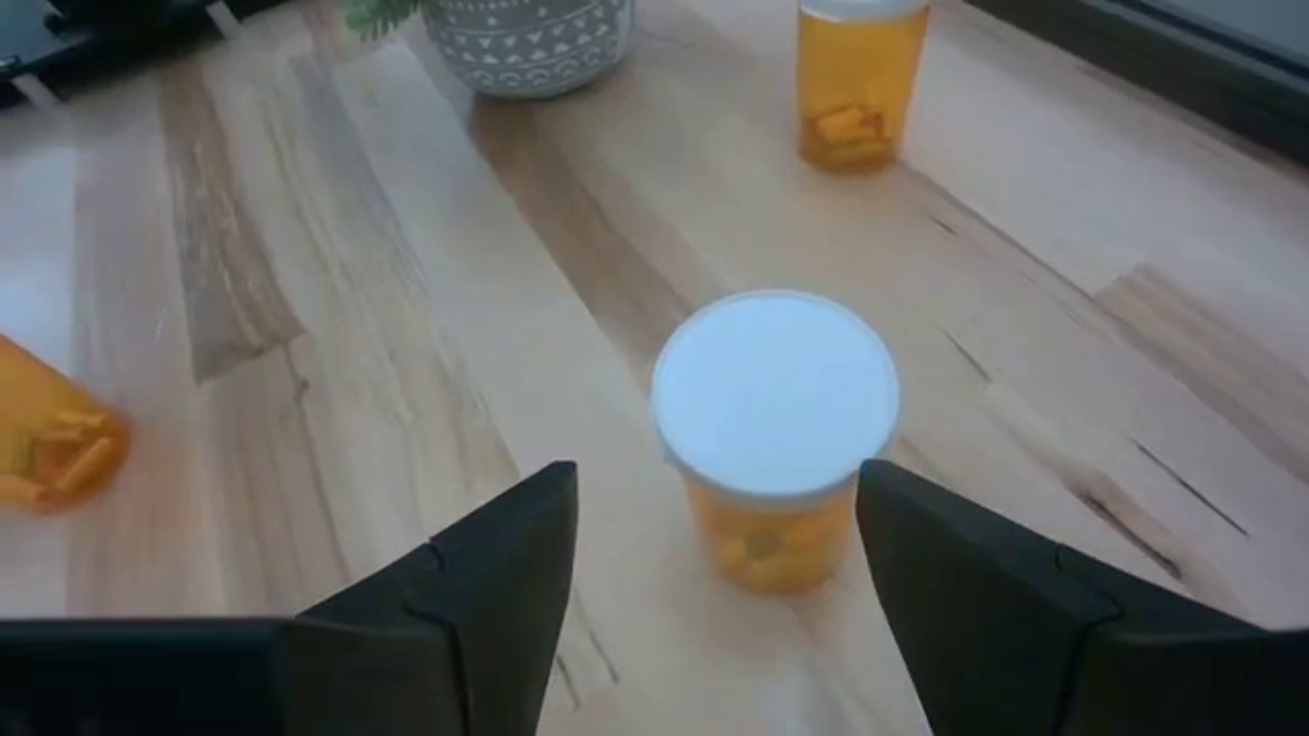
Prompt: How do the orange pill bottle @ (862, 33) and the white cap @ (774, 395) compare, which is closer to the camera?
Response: The white cap is closest.

